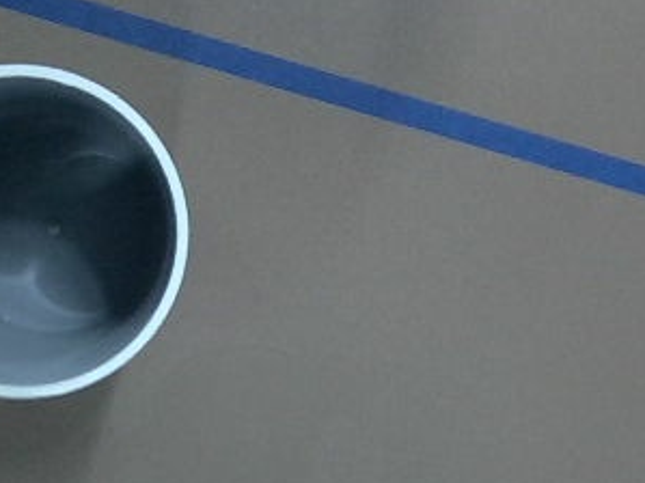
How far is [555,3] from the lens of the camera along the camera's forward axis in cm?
36.5

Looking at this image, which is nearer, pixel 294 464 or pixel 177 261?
pixel 177 261

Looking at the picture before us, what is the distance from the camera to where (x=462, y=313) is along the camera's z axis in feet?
1.199

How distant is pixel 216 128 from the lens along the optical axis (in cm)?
34.8

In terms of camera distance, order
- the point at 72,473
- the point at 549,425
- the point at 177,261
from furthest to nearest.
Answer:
the point at 549,425 > the point at 72,473 > the point at 177,261

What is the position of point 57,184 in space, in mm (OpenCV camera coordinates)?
(-91, -20, 337)

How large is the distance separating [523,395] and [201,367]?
0.117 metres

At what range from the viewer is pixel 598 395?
1.231ft

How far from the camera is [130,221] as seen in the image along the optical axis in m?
0.341

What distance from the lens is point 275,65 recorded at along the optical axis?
0.350 m

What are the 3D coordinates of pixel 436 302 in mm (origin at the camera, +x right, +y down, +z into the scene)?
(40, 22, 364)

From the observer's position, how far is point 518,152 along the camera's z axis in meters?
0.366

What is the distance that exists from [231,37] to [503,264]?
0.126m

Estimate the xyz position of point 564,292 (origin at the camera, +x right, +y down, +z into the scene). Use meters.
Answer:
(0.086, 0.019, 0.371)

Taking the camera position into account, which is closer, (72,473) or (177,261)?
(177,261)

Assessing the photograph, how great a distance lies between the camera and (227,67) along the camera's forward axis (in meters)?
0.347

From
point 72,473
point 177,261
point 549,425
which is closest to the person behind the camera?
point 177,261

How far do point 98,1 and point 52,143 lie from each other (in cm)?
5.1

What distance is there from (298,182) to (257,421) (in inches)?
3.41

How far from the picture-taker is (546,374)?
1.219ft

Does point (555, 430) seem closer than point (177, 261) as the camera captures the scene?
No

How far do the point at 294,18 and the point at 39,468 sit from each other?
182 mm

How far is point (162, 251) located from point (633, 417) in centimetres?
18.2
